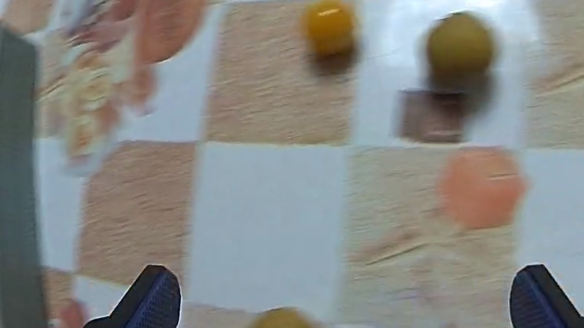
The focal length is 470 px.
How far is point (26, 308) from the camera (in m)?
0.18
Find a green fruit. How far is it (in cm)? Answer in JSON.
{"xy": [460, 47], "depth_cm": 15.4}
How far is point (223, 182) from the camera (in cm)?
18.6
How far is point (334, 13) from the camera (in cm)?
17.3
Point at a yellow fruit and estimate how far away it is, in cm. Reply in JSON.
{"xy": [329, 26], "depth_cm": 17.4}
